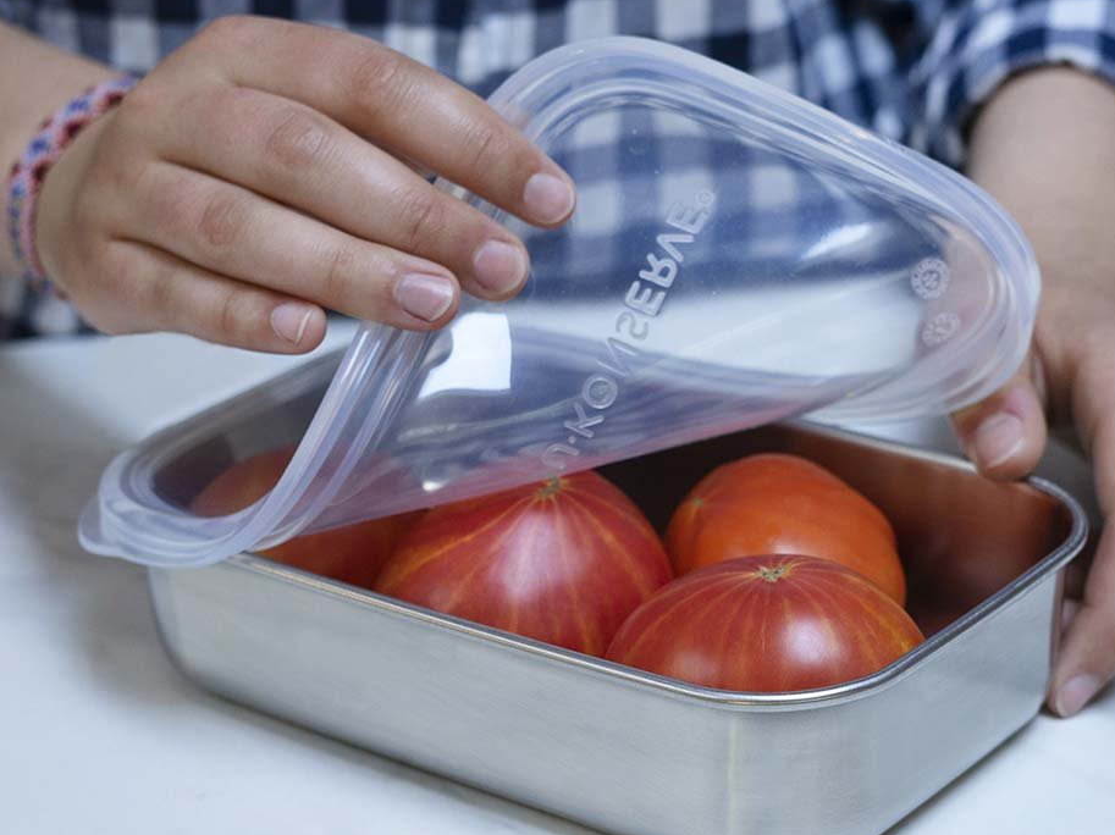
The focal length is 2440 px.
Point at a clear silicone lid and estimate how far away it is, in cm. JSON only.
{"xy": [634, 310], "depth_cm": 51.0}
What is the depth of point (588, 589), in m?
0.508
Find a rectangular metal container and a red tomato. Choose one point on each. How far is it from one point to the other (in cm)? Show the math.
Rectangular metal container: pixel (657, 723), depth ≈ 46.3 cm
Red tomato: pixel (767, 628), depth ≈ 47.6 cm
Difference across the image ≈ 2.8 cm
Depth difference = 47.6 - 46.3 = 1.3 cm
Distance = sqrt(difference across the image^2 + depth difference^2) = sqrt(2.8^2 + 1.3^2) = 3.1 cm
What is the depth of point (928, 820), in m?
0.502
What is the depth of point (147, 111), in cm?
54.8
